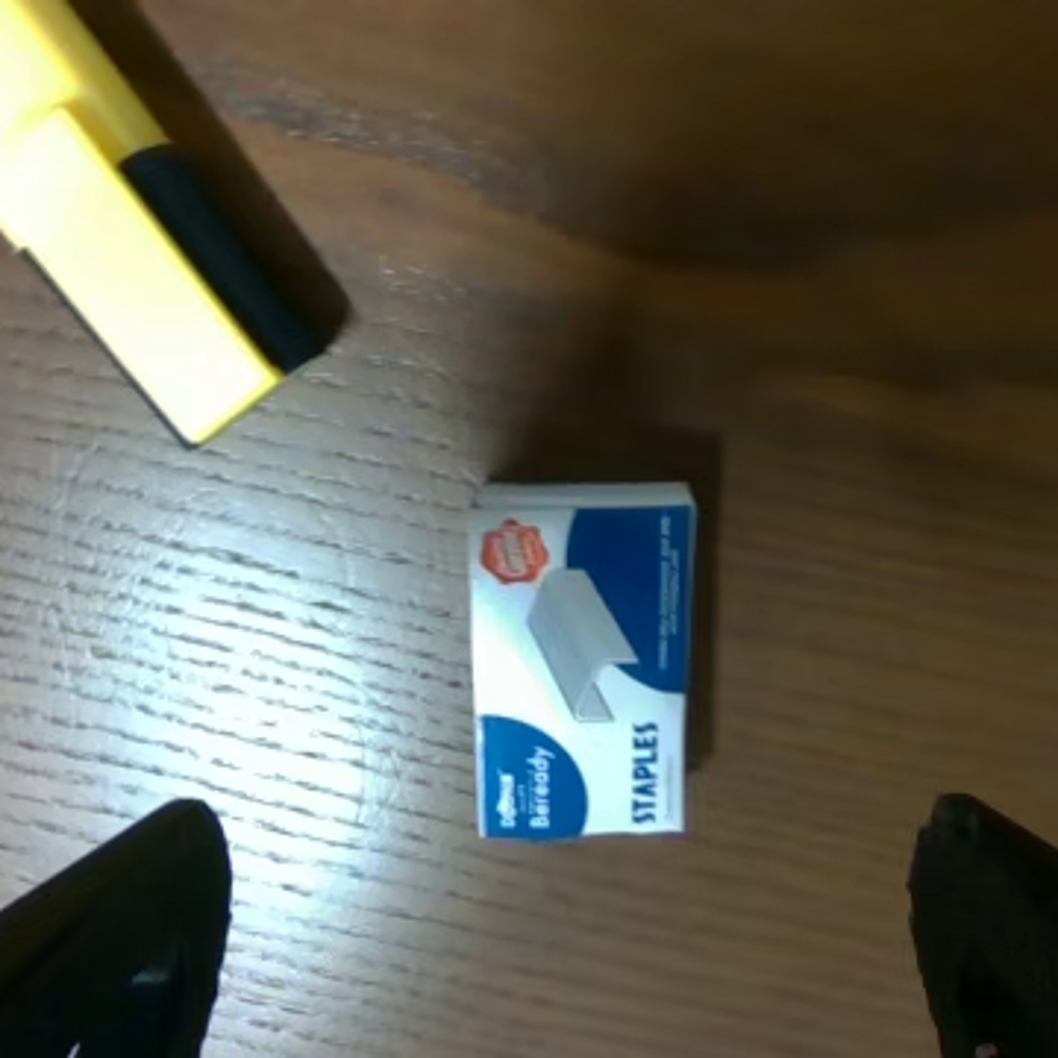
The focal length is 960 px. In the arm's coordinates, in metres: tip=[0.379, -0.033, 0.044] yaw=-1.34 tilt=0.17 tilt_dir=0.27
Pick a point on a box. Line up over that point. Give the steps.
Box: pixel (583, 556)
Spot straight below the gripper: (561, 698)
Error right in the image ≈ 0.003 m
Error up in the image ≈ 0.021 m
Image right, in the arm's axes = (cos(yaw), sin(yaw)) = (cos(-1.34), sin(-1.34)) = (0.229, -0.973)
Image up, in the arm's axes = (-sin(yaw), cos(yaw)) = (0.973, 0.229)
Move = error right × image right + error up × image up = 0.003 × (0.229, -0.973) + 0.021 × (0.973, 0.229) = (0.021, 0.002) m
New position = tip + move = (0.379, -0.033) + (0.021, 0.002) = (0.400, -0.031) m
Distance to move = √(0.021² + 0.002²) = 0.021 m
Lined up already (within 0.02 m)? 0.021 ≥ 0.02, so no
